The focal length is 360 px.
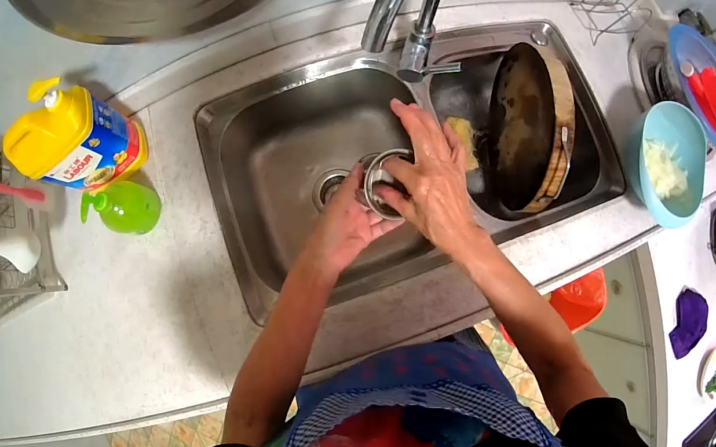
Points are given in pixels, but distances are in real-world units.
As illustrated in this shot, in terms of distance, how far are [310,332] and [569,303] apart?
642 mm

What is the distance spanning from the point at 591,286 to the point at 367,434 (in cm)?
66.2

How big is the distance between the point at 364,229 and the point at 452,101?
1.608 ft

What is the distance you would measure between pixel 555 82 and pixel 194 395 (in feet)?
2.52

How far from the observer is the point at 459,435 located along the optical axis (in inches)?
9.02

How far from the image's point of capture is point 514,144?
611 millimetres

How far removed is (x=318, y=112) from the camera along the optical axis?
28.87 inches

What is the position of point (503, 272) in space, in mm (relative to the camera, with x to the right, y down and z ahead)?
(150, 48, 344)

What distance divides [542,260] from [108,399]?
0.84m

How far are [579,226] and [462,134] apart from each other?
0.32 metres

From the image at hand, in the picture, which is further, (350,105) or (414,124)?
(350,105)

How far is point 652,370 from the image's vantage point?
61.4cm

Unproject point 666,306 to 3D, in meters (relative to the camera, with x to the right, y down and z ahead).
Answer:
(0.701, 0.166, 0.567)

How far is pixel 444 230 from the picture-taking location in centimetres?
35.0

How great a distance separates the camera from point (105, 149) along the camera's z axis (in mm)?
444

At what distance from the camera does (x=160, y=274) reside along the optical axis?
20.78 inches

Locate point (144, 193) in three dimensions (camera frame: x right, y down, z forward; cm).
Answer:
(-34.2, -5.6, 49.9)

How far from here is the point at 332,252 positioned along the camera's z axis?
39.1cm

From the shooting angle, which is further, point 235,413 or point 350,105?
point 350,105

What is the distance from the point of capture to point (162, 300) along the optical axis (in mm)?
524
